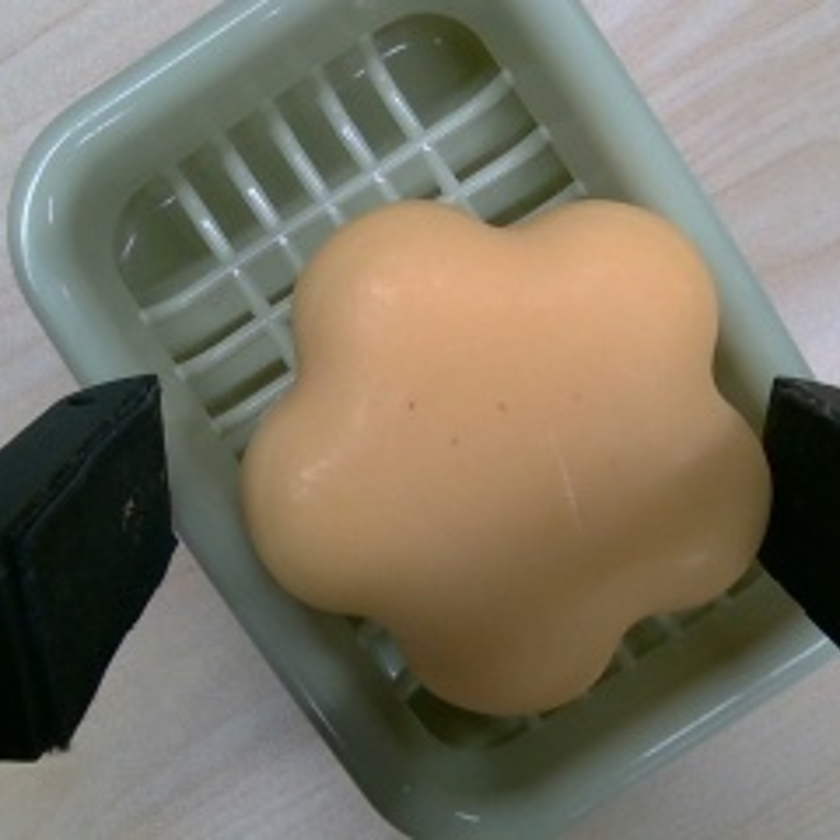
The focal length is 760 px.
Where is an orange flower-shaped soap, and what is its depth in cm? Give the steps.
Pixel: (505, 498)
Edges: (245, 462), (760, 453)
Apparent span = sqrt((760 - 245)**2 + (462 - 453)**2) = 515 px
True span ~ 5.8 cm
Distance = focal length * true span / apparent span = 760 * 5.8 / 515 = 8.6 cm
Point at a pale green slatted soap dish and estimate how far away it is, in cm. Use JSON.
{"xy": [320, 110], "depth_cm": 11.7}
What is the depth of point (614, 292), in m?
0.087
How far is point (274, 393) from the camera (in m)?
0.128
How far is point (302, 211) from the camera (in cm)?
12.4
